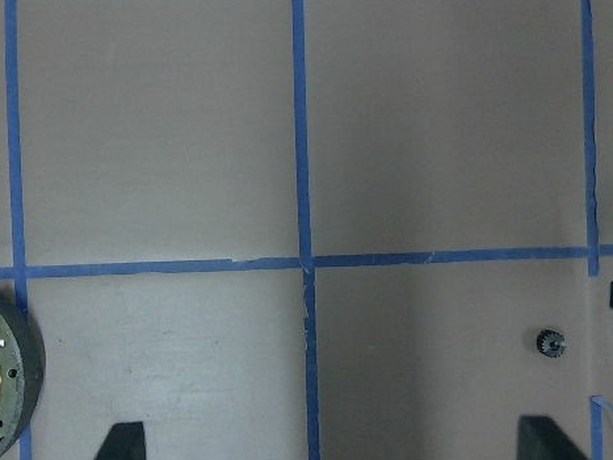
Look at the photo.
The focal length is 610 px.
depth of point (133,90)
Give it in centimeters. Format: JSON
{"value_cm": 47.1}

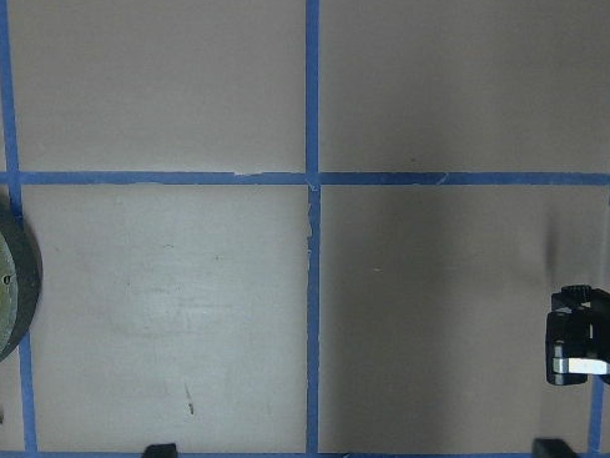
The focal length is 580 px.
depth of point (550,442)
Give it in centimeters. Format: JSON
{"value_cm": 13.8}

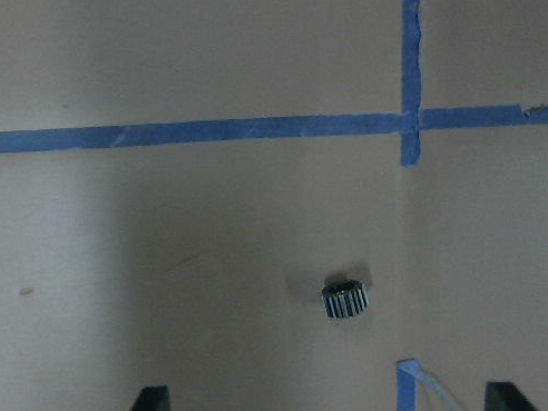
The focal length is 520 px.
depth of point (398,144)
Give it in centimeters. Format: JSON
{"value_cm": 25.1}

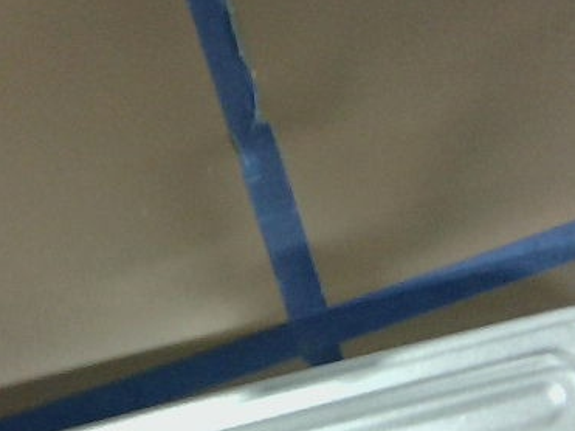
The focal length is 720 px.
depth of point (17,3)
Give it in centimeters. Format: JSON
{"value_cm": 15.9}

